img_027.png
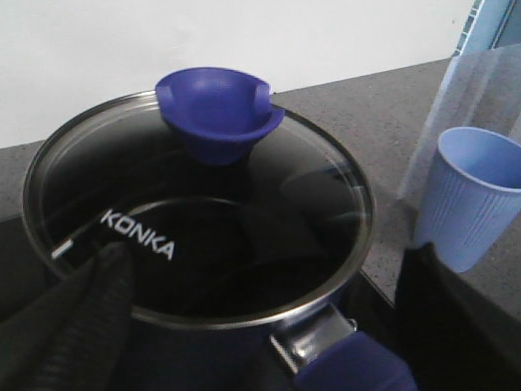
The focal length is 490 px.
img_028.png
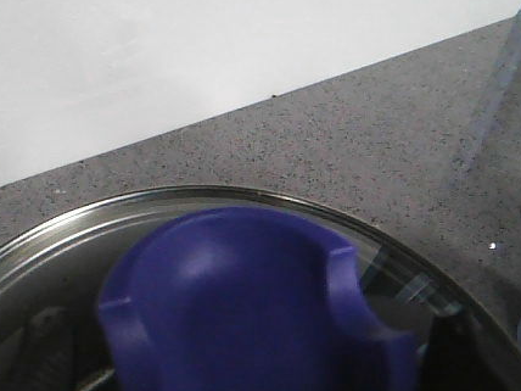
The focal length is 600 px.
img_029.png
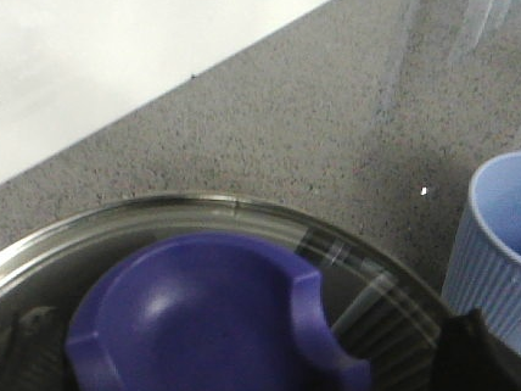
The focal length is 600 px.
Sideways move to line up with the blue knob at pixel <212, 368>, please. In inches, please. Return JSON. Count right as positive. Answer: {"right_in": -0.3}
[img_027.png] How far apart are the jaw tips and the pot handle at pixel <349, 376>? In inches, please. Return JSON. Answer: {"answer_in": 3.5}
